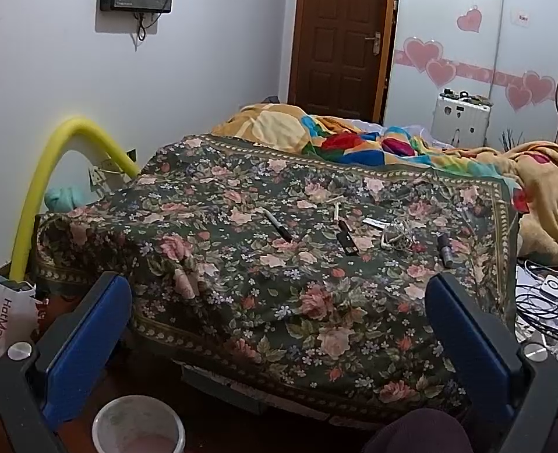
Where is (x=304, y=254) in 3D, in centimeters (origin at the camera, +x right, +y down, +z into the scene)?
(4.7, 5.3, 66.3)

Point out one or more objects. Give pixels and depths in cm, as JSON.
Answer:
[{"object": "bed", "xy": [278, 295], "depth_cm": 59.3}, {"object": "pen", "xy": [279, 226], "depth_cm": 75.0}, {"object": "dark stick", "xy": [346, 238], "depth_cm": 71.7}, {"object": "dark cylinder", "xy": [445, 251], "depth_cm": 67.3}, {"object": "floral cover", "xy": [219, 266], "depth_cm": 61.9}, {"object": "waste bin", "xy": [139, 441], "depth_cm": 68.1}]

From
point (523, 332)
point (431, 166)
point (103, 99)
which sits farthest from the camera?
point (103, 99)

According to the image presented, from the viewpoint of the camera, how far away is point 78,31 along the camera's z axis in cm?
104.8

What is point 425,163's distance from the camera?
36.79 inches

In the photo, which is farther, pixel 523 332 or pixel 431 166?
pixel 431 166

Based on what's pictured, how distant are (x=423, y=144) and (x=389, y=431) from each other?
4.080 feet

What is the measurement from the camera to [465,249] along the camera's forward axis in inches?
27.58

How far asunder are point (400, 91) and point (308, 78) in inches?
42.23

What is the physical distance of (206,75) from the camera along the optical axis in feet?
6.556

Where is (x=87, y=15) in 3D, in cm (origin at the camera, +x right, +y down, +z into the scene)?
(-74.7, -78.1, 105.0)

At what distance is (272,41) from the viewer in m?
2.752

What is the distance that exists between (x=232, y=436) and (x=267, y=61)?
274.4 cm

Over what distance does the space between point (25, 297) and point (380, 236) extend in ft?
3.239

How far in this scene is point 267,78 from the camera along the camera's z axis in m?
2.887

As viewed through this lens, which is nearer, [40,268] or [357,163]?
[40,268]

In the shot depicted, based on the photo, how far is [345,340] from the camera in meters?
0.558

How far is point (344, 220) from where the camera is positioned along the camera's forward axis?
79.9 centimetres
